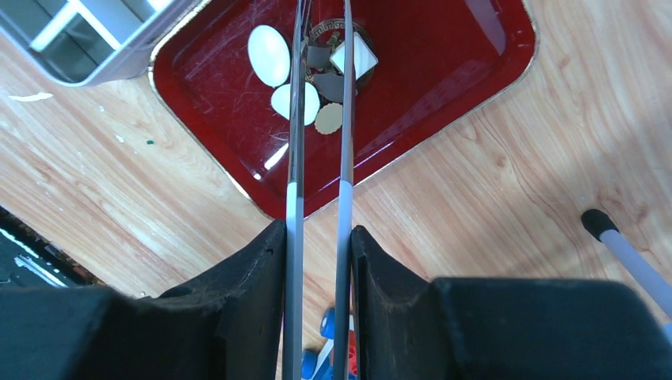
depth from camera for the spot at pixel [601, 275]
[m] Digits only.
=> 0.324
How far from the camera would you say the spot at pixel [144, 180] is (m)? Digits only.
=> 0.295
From this vantage point, how far off is the spot at pixel [513, 198] (m)? Digits only.
=> 0.293
